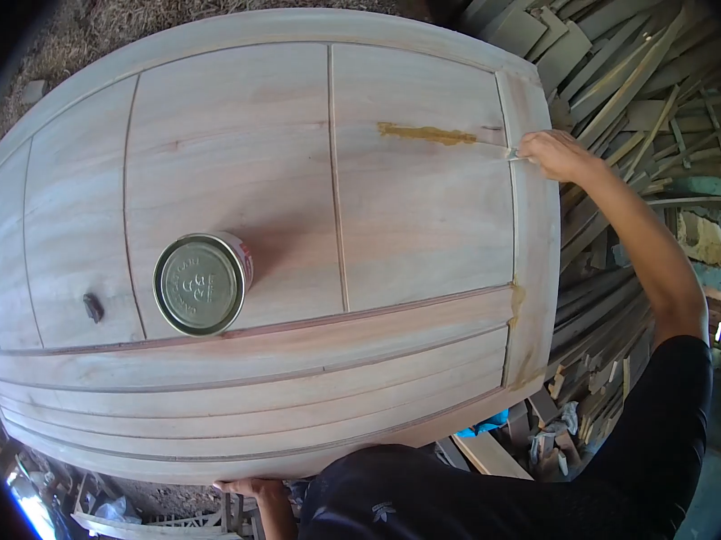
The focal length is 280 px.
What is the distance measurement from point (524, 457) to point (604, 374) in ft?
2.631

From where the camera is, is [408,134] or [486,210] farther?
[486,210]

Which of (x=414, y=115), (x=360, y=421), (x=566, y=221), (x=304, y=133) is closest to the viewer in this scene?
(x=304, y=133)

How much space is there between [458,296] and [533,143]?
11.69 inches

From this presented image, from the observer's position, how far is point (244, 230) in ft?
1.172

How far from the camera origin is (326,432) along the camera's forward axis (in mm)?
444

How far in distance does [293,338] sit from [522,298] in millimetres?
458

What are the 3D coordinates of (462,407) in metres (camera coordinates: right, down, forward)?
(0.218, 0.300, 0.520)

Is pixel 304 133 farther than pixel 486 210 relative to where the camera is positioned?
No

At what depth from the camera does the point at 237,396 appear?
0.392 metres

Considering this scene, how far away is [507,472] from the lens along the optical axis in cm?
123.8

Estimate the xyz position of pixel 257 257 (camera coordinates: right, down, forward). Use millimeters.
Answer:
(-144, -18, 368)

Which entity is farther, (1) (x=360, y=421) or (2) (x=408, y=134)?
(1) (x=360, y=421)

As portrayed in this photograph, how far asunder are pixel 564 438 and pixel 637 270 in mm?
1922

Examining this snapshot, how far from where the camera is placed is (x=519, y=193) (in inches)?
18.79

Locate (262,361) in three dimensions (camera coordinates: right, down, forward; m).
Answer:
(-0.153, 0.140, 0.393)

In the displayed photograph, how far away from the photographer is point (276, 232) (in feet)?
1.220

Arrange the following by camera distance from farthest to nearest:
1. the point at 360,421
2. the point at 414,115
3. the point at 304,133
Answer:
the point at 360,421, the point at 414,115, the point at 304,133

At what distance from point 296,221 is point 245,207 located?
77mm

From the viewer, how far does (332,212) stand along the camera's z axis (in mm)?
389

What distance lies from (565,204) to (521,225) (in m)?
1.094

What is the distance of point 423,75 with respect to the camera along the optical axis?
0.393 meters

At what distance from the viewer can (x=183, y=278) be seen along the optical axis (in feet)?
0.805
